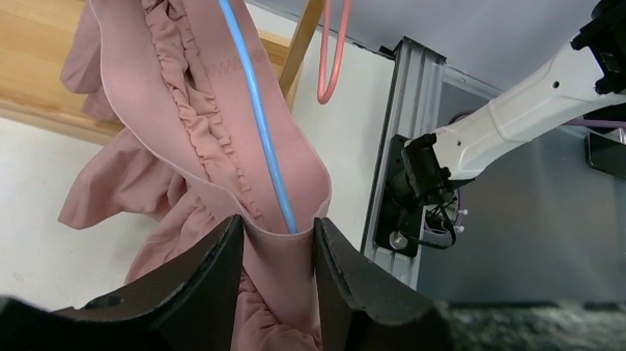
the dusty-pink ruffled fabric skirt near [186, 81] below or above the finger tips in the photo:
above
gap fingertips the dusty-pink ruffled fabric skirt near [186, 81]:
137 millimetres
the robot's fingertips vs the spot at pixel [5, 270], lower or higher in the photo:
higher
